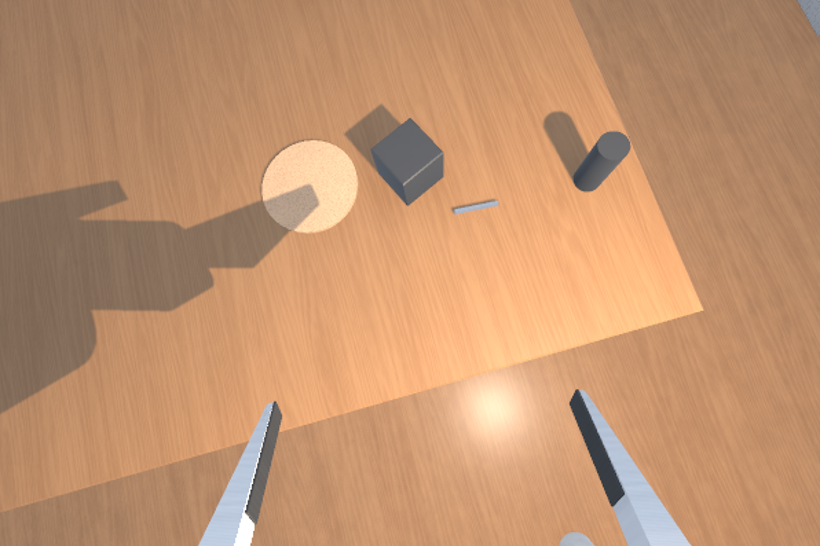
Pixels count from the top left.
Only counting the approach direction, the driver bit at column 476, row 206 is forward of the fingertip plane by 25 centimeters.
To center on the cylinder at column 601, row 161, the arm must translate right.
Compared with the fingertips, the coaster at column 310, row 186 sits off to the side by 10 centimeters to the left.
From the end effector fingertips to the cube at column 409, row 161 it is 25 centimeters.
